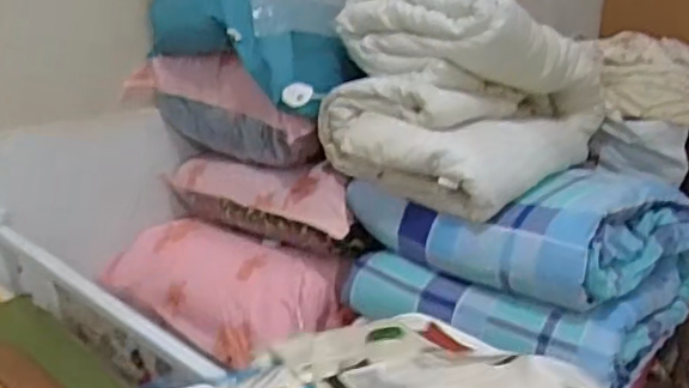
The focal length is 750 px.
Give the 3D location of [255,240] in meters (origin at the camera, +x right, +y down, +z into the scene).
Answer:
(-0.178, 0.093, 1.519)

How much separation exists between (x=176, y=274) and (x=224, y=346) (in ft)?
0.696

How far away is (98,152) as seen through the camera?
1581mm

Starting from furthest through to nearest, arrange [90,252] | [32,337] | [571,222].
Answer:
1. [90,252]
2. [32,337]
3. [571,222]

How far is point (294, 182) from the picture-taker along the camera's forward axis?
1.394m

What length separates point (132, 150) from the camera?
1631mm

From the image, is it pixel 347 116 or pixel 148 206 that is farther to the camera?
pixel 148 206

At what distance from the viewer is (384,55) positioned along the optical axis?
125.9cm

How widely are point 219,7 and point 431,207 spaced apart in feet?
1.688

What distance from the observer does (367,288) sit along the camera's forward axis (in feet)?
4.353

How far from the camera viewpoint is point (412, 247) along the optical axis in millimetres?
1253

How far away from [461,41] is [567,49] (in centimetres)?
24.9

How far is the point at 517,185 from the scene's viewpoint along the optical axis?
1143 mm

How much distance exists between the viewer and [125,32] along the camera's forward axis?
154.7 cm

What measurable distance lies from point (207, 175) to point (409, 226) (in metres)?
0.528

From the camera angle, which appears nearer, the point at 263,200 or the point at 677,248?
the point at 677,248

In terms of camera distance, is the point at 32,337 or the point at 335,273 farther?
the point at 335,273

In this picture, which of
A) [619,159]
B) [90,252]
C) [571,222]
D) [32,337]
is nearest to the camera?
[571,222]

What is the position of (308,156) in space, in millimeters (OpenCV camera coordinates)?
(-68, -71, 1409)

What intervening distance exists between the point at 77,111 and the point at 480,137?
84.2 centimetres

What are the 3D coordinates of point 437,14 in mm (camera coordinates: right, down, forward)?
(144, -278, 1147)

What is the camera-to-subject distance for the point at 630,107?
4.634ft

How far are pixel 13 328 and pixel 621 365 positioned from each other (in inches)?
36.26
